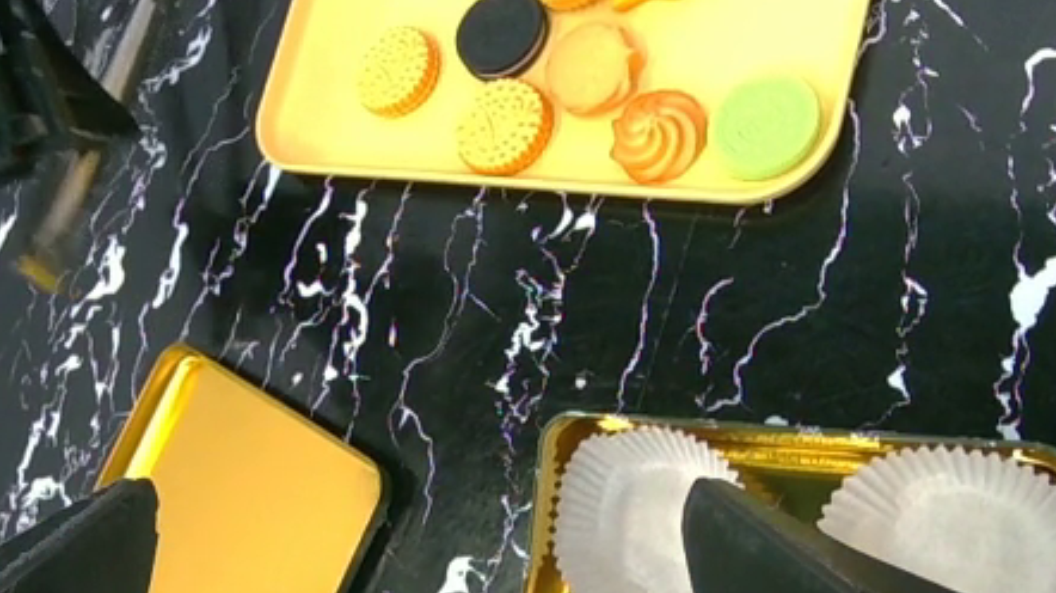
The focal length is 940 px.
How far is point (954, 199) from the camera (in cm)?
34.2
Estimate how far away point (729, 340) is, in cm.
37.3
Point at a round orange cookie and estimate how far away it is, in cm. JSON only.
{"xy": [660, 132], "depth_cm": 39.1}
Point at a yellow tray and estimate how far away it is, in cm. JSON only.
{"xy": [782, 5], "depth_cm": 38.9}
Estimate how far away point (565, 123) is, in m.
0.430
